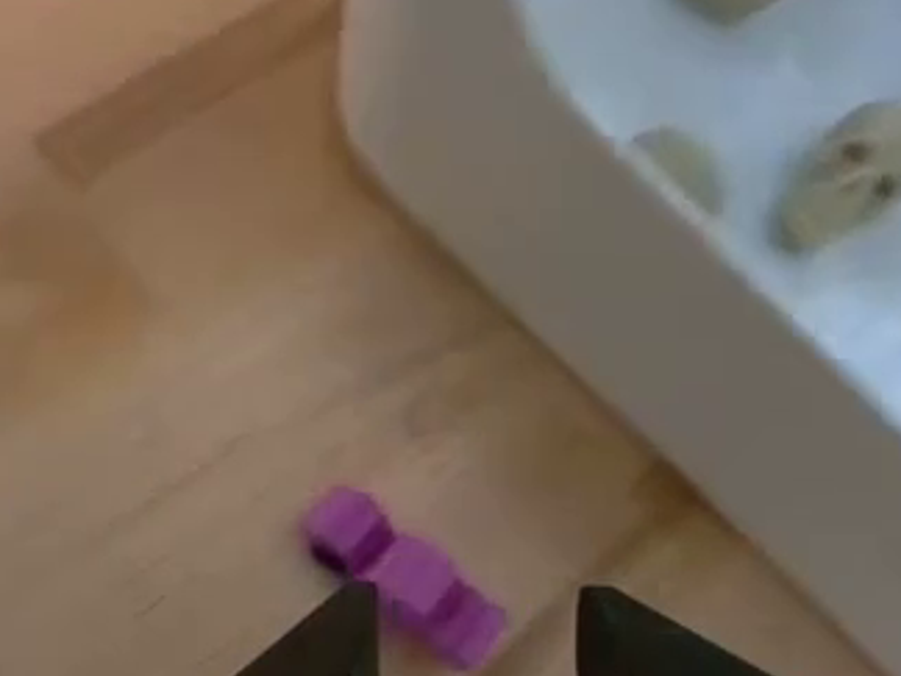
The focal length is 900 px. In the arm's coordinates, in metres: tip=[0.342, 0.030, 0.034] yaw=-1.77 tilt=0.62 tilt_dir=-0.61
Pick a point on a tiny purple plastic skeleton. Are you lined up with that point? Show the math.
Tiny purple plastic skeleton: pixel (432, 602)
Spot straight below the gripper: (423, 630)
Offset right in the picture ≈ 0.001 m
Offset up in the picture ≈ 0.004 m
Picture right, in the arm's axes = (cos(yaw), sin(yaw)) = (cos(-1.77), sin(-1.77)) = (-0.198, -0.980)
Picture up, in the arm's axes = (-sin(yaw), cos(yaw)) = (0.980, -0.198)
Move = offset right × picture right + offset up × picture up = 0.001 × (-0.198, -0.980) + 0.004 × (0.980, -0.198) = (0.004, -0.002) m
Target = tip + move = (0.342, 0.030) + (0.004, -0.002) = (0.346, 0.028) m
Length of the move = √(0.004² + (-0.002)²) = 0.004 m
Lined up (within 0.02 m)? 0.004 < 0.02, so yes
